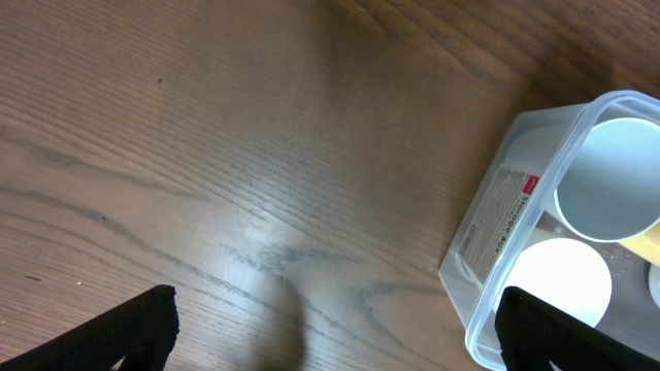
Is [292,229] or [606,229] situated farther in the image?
[292,229]

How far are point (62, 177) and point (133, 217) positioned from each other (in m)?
0.066

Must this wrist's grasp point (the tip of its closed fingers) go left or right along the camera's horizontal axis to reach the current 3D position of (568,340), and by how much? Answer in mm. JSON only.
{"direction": "right", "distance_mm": 49}

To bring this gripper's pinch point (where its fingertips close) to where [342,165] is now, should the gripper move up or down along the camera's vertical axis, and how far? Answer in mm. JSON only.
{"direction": "up", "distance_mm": 51}

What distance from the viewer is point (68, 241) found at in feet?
0.963

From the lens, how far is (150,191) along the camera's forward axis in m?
0.285

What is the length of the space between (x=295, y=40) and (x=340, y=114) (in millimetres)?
67

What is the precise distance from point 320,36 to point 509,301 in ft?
0.768

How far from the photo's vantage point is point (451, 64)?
0.267 metres

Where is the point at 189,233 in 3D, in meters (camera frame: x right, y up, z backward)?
(-0.126, -0.042, -0.294)

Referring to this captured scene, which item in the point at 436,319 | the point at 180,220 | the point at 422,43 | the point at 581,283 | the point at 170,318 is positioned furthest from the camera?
the point at 436,319

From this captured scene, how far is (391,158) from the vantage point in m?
0.283

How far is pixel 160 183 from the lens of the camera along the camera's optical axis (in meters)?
0.284

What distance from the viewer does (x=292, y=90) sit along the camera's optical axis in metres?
0.270

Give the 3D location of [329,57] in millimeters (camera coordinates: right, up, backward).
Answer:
(-3, 102, -265)

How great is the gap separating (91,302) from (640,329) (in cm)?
52.4

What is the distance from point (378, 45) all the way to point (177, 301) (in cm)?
28.5

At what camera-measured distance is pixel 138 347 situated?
0.079 m

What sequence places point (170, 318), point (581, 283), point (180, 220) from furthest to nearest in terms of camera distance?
point (180, 220), point (581, 283), point (170, 318)

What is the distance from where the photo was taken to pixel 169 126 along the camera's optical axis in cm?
27.4

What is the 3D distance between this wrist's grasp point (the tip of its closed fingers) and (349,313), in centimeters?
23.6

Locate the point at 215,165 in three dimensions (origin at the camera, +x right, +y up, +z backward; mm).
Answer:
(-99, 18, -281)

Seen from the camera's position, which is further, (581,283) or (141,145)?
(141,145)

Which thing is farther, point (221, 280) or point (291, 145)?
point (221, 280)

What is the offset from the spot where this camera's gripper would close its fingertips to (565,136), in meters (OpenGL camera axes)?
(0.136, 0.063, -0.097)

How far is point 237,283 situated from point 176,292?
0.057 m

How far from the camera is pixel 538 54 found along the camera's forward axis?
10.50 inches
